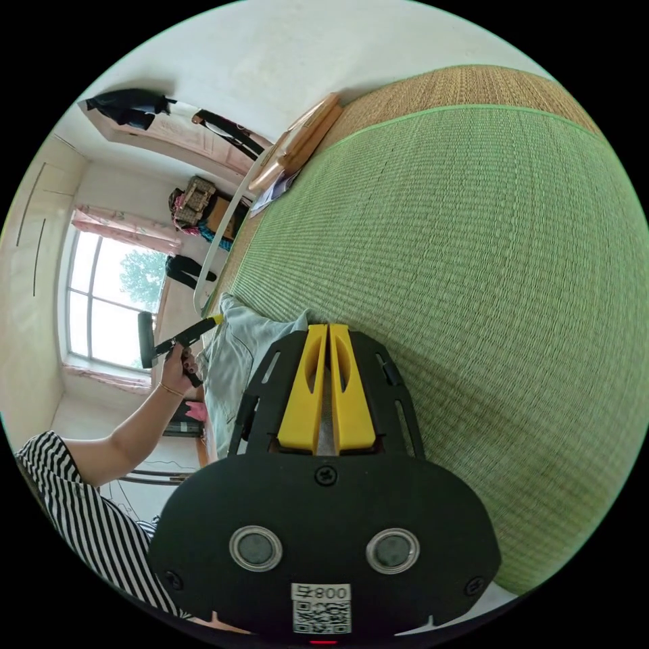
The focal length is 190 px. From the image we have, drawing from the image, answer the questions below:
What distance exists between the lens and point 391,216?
20.2 cm

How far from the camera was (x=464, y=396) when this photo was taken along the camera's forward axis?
12.0cm

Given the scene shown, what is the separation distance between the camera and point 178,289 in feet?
9.162

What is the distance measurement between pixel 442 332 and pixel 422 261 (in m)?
0.075

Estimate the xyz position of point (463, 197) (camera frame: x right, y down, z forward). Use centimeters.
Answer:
(14.1, -13.8, 13.7)

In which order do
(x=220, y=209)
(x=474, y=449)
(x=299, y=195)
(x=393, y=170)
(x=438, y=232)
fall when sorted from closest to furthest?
(x=474, y=449) < (x=438, y=232) < (x=393, y=170) < (x=299, y=195) < (x=220, y=209)

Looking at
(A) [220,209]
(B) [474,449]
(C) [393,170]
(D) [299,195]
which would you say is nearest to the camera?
(B) [474,449]

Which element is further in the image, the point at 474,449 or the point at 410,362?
the point at 410,362

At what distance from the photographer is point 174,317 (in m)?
2.915

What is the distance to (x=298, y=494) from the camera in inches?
1.59

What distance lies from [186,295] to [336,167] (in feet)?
12.150

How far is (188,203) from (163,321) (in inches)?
89.42

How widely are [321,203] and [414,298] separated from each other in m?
0.293

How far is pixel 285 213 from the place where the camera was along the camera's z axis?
0.463 m

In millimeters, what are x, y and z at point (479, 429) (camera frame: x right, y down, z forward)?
(114, 74, 104)

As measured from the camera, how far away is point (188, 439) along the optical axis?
3.144 metres

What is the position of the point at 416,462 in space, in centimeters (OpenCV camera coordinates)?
(2.7, 4.1, 4.7)

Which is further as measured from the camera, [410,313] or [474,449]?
[410,313]

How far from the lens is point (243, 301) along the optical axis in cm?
52.8

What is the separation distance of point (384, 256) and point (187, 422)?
472.0 cm

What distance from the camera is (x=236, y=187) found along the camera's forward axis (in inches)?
68.98

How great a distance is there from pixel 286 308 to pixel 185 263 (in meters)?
3.487

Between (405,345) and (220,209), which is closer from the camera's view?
(405,345)
